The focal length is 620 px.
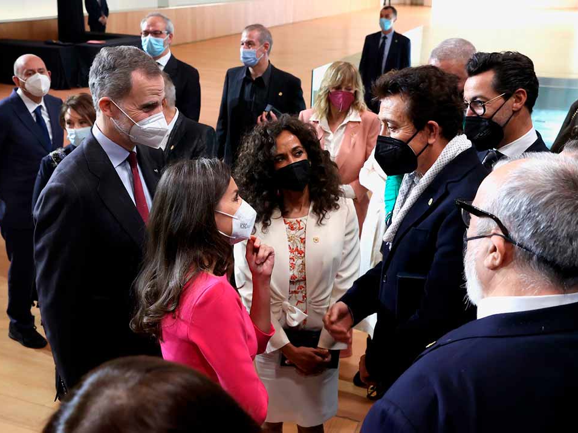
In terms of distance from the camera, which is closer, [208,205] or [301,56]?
[208,205]

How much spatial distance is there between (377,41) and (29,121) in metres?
5.19

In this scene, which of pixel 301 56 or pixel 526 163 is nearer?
pixel 526 163

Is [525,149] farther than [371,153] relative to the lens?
No

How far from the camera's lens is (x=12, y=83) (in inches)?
463

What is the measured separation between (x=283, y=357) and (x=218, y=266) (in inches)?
39.1

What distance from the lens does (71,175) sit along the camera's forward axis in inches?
84.6

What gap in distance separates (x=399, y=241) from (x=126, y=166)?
3.64 ft

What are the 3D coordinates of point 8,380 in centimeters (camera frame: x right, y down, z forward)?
(-175, 102, 388)

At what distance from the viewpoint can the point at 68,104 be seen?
12.0ft

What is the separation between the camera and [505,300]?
4.50ft

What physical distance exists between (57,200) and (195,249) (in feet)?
1.74

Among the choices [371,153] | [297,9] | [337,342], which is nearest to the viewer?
[337,342]

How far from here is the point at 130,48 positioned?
8.00 ft

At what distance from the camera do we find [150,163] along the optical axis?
2603mm

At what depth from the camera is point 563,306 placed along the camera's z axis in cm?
132

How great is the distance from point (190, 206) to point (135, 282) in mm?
346

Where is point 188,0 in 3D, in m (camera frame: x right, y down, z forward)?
(-2.82, -6.11, 17.45)

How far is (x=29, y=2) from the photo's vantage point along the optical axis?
13599 millimetres

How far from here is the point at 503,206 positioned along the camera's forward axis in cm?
142

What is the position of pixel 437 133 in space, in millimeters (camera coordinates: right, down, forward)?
(558, -311, 2310)

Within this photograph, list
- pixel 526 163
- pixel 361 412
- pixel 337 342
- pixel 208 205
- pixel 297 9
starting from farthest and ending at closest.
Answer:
1. pixel 297 9
2. pixel 361 412
3. pixel 337 342
4. pixel 208 205
5. pixel 526 163

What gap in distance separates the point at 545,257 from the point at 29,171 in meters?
4.01
